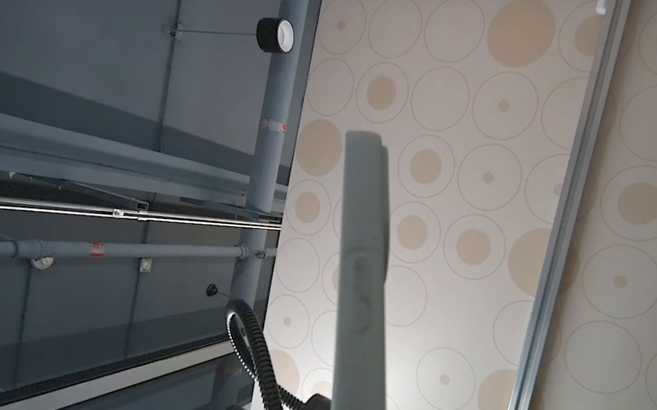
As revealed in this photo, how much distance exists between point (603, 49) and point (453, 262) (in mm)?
371

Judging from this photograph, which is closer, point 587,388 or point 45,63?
point 587,388

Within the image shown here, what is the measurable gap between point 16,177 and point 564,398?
2342 mm

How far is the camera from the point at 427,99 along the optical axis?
0.769m

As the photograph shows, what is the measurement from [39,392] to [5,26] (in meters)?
1.546

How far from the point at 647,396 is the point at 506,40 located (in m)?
0.562

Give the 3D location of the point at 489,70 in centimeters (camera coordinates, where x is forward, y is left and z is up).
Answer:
(72.3, -27.3, 20.7)

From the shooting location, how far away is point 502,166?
2.292 ft

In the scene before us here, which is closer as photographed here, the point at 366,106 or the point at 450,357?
the point at 450,357

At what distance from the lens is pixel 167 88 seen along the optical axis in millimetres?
2911

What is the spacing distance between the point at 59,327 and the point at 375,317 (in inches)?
115.82

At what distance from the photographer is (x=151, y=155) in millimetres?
2427

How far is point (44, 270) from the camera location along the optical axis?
240.4 centimetres

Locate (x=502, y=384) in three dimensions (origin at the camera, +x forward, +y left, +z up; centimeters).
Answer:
(66.5, -29.3, -28.1)

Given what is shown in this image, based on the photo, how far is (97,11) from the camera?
2.496 metres

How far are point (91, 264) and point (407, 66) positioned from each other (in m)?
2.462

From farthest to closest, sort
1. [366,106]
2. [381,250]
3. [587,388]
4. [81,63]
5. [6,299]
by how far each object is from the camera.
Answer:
[81,63], [6,299], [366,106], [587,388], [381,250]

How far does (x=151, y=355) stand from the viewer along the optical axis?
2.108 meters

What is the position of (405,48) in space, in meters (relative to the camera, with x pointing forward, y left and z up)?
(0.796, -0.144, 0.259)

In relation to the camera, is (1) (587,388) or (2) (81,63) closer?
(1) (587,388)

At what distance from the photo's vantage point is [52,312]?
96.92 inches

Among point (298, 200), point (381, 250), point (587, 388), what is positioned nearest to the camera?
point (381, 250)

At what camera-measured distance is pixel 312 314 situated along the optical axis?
0.840 metres
